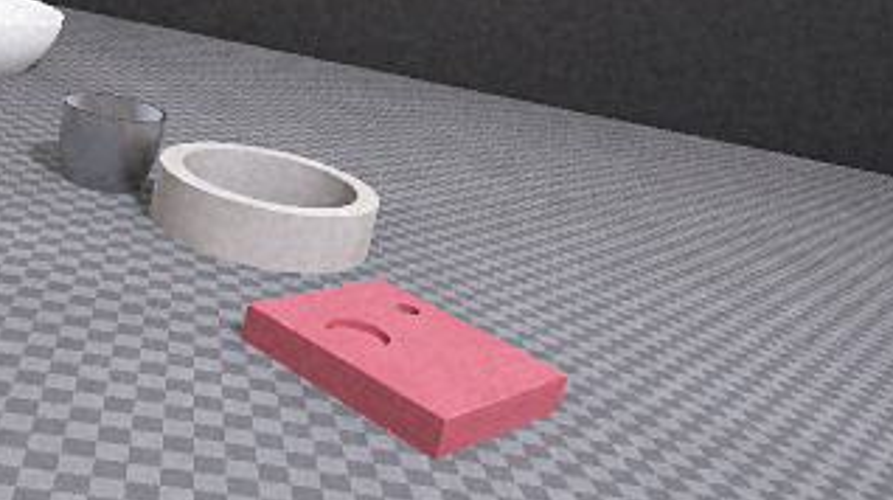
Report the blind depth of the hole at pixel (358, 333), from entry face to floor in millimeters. 3
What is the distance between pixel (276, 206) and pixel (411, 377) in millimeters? 119
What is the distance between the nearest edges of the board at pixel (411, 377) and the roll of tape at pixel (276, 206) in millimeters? 34
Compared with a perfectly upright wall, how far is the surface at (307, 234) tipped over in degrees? 0
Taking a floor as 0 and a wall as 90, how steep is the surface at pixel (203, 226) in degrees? 90
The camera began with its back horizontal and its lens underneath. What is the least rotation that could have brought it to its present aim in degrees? 73
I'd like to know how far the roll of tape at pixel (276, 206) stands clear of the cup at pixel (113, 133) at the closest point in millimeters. 6
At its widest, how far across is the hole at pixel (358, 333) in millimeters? 21
